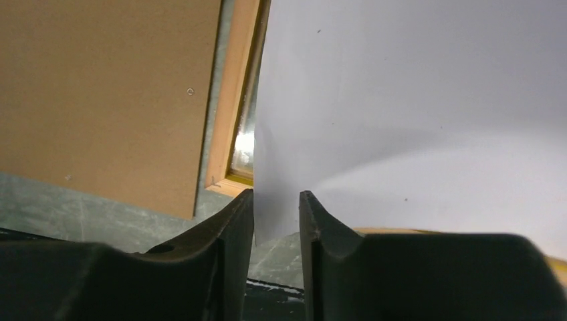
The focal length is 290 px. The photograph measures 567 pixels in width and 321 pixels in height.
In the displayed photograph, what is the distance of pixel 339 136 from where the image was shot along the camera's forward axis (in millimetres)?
201

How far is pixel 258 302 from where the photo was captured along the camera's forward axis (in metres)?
0.299

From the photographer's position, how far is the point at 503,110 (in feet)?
0.620

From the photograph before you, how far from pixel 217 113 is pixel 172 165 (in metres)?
0.071

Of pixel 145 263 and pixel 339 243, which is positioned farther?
pixel 339 243

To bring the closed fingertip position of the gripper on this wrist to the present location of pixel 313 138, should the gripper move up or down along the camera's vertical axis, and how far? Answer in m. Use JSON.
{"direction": "up", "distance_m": 0.033}

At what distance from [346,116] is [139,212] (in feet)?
0.679

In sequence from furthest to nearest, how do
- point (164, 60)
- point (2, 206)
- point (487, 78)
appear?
point (2, 206) → point (164, 60) → point (487, 78)

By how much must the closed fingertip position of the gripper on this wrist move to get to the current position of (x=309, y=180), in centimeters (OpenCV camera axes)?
(2.1, -0.3, 6.4)

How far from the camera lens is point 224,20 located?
0.637ft

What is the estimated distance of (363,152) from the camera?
0.672 feet

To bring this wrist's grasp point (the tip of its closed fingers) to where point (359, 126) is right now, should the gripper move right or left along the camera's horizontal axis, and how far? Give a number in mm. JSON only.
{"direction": "right", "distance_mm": 54}

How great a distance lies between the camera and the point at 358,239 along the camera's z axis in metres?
0.081

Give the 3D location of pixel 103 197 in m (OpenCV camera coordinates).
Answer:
(-0.170, 0.035, 0.264)

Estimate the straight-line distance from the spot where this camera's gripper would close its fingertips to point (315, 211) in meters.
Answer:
0.045

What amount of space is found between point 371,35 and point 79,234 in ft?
1.047

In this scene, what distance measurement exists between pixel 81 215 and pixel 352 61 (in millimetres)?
281

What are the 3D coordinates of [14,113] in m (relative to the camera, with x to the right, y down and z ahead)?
(-0.226, -0.038, 0.236)

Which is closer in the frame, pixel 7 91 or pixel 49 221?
pixel 7 91

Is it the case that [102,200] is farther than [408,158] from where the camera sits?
Yes

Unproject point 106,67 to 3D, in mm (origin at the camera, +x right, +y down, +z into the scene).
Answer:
(-135, -68, 214)

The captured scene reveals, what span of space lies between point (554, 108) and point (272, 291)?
274 millimetres

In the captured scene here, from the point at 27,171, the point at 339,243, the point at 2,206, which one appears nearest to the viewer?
the point at 339,243

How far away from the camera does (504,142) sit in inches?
7.75

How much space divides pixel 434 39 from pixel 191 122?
0.178m

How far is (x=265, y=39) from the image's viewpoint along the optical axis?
7.54 inches

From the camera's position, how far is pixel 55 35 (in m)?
0.207
